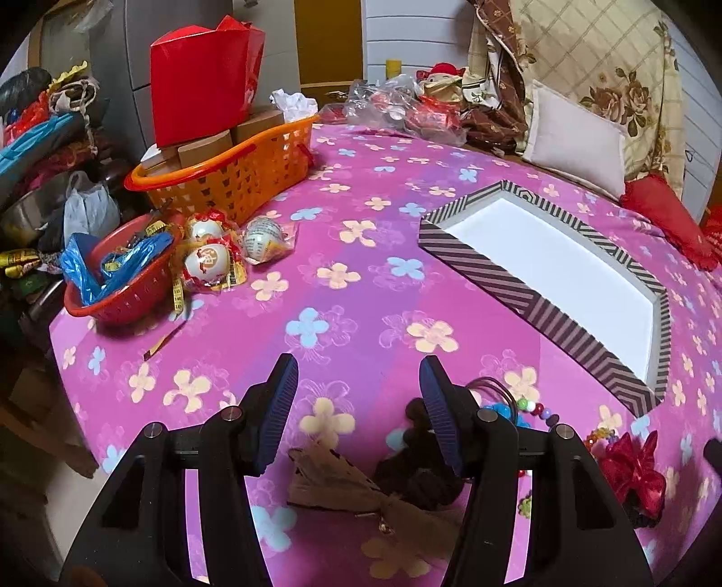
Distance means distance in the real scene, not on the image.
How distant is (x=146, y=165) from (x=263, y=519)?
0.433 meters

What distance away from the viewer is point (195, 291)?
282 millimetres

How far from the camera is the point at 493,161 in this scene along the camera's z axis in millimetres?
562

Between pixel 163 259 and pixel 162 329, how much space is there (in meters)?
0.077

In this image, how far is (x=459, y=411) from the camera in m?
0.081

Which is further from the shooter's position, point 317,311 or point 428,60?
point 428,60

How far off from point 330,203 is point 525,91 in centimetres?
87.3

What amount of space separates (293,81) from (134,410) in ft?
4.871

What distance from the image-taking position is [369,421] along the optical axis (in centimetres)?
18.5

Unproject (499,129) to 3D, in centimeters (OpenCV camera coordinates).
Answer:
(44.3, -51.5, 66.7)

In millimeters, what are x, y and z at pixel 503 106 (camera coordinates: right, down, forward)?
(491, -633, 674)

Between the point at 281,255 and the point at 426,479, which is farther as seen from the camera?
the point at 281,255

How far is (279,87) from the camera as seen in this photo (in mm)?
1122

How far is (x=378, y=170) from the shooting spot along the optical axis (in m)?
0.477

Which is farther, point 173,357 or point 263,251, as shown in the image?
point 263,251

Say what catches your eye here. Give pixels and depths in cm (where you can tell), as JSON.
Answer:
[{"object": "red bowl", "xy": [122, 280], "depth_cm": 19.2}, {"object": "red carton", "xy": [203, 77]}]

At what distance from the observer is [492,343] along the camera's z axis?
0.739 ft

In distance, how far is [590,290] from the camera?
10.19 inches
